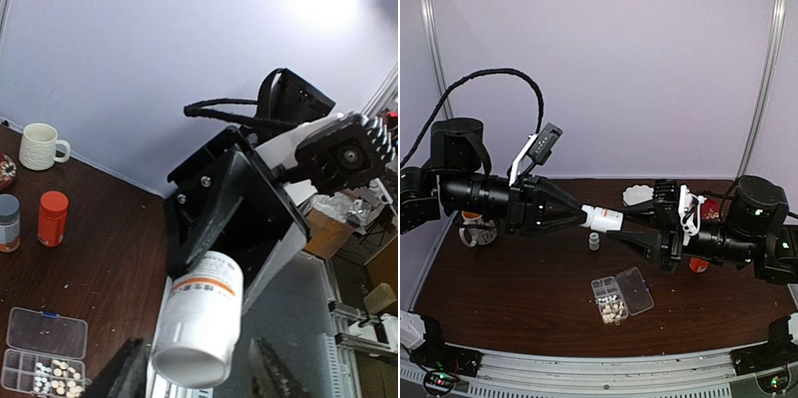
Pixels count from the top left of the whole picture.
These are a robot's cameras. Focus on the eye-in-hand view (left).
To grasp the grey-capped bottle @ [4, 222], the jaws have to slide left.
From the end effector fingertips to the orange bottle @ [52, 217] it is 440 mm.
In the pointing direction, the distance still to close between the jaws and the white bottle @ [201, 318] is 6 mm.
